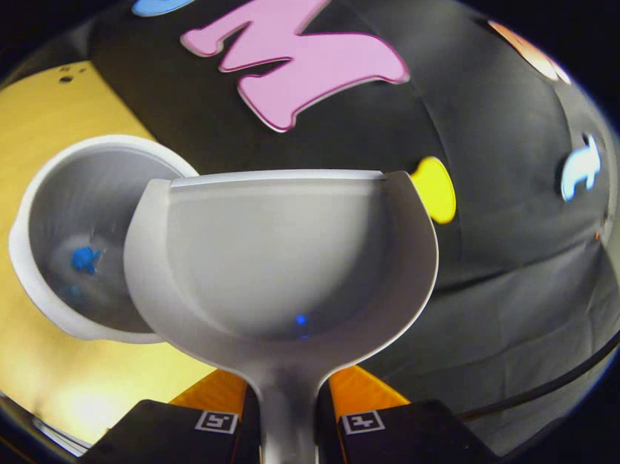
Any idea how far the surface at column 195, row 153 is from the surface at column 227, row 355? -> About 53.2 centimeters.
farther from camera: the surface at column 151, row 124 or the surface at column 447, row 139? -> The surface at column 151, row 124.
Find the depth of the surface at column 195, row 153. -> About 49.1 centimeters.
